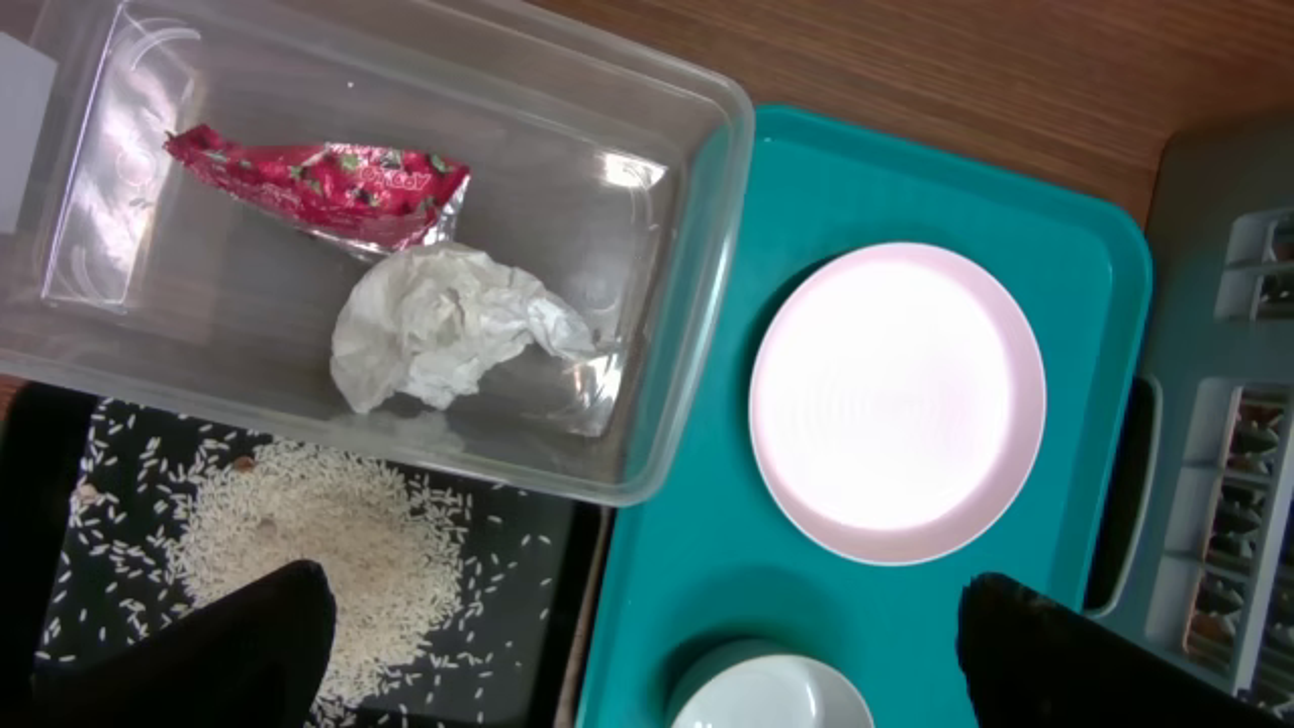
In screen terms, is the shiny red snack wrapper up or down from the crumpled white paper napkin near (449, 322)?
Answer:
up
Assess: is the shiny red snack wrapper too wide for a finger spread of 26 mm? Reply YES or NO.
Answer:
YES
To be centred horizontally in the shot, must the crumpled white paper napkin near (449, 322) move to the right or to the left?
Answer:
right
